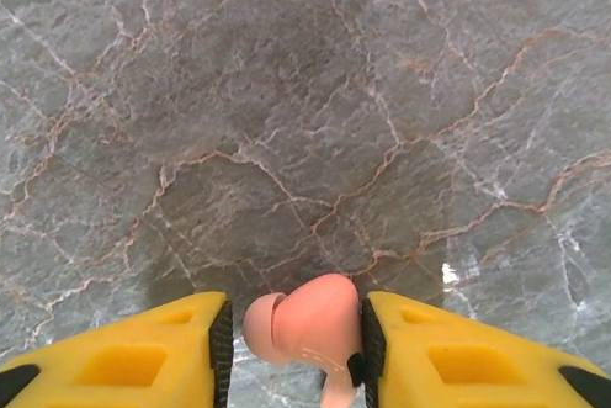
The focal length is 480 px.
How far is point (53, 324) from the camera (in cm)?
9.8
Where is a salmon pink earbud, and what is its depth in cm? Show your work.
Pixel: (309, 321)
Edges: (250, 349), (361, 346)
Span in pixels = √((361 - 250)² + (349 - 346)²) = 111 px
Actual span ≈ 2.1 cm
Depth = focal length × actual span / span in pixels = 480 × 2.1 / 111 = 9.1 cm
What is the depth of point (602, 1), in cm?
8.5
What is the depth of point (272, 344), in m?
0.09
